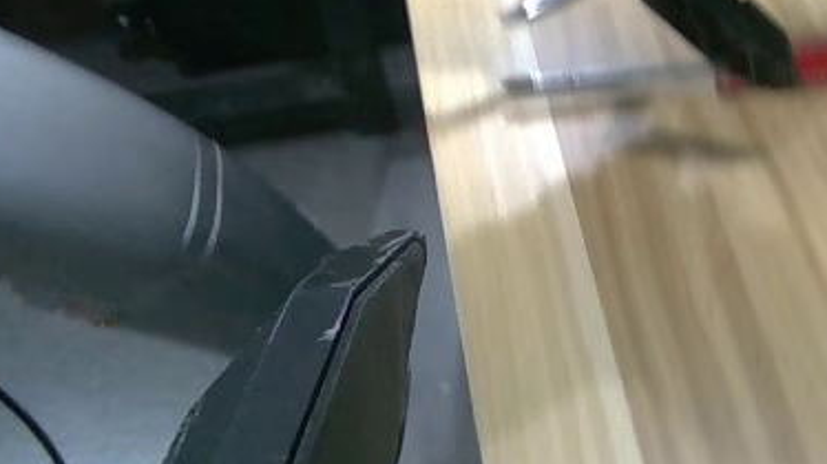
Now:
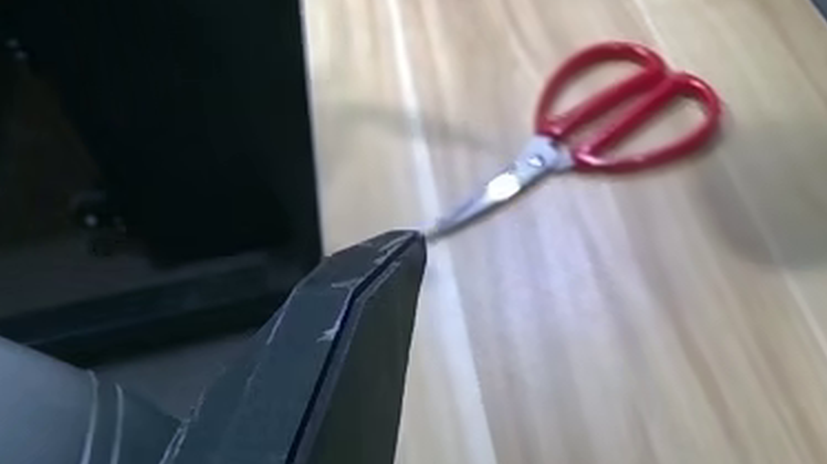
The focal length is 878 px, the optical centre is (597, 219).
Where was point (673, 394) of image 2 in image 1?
[735, 168]
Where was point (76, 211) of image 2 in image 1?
[109, 9]
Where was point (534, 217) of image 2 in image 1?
[606, 6]
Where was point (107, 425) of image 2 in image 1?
[211, 173]
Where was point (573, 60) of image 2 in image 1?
out of view
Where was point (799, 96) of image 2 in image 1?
out of view
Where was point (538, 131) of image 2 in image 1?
out of view
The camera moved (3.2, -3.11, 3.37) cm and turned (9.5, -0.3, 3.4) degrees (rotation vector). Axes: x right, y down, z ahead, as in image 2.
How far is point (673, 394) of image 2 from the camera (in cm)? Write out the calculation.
Match in image 1: (735, 168)
Lens distortion: small
Without the rotation = (735, 168) rotated by (-9.5, 0.3, -3.4) degrees = (741, 306)
Parallax in y = 306 − 394 = -88 px
Pixels from centre = 306 − 219 = 87 px
Depth = (focal length × move down − pixels from centre × move ahead) ÷ parallax = (878 × (-3.11) − 87 × 3.37) ÷ (-88) = (-2730.58 − 293.19) ÷ (-88) = -3023.77 ÷ (-88) = 34.4 cm
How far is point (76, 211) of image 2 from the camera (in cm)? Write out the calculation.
Match in image 1: (109, 9)
Lens distortion: small
Without the rotation = (109, 9) rotated by (-9.5, 0.3, -3.4) degrees = (119, 187)
Parallax in x = 119 − 76 = 43 px
Pixels from centre = 119 − 597 = -478 px
Depth = (focal length × move right − pixels from centre × move ahead) ÷ parallax = (878 × 3.2 − (-478) × 3.37) ÷ 43 = (2809.6 − (-1610.86)) ÷ 43 = 4420.46 ÷ 43 = 102.8 cm
